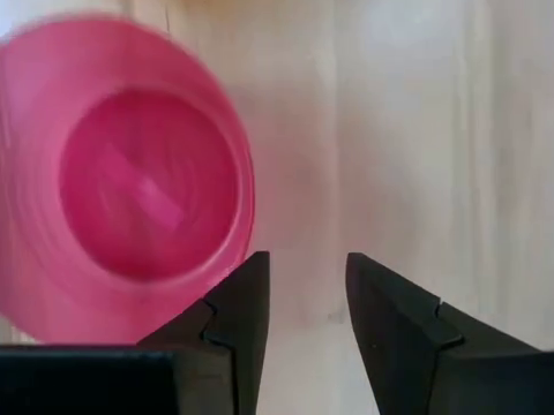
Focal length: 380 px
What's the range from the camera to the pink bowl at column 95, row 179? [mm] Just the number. 175
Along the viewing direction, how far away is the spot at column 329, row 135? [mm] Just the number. 160
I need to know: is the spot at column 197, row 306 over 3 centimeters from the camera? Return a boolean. true
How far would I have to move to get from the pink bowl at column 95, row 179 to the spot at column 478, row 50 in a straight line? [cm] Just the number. 17.5
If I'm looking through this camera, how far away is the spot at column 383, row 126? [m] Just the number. 0.156
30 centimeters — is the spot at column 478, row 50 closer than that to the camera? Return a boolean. true
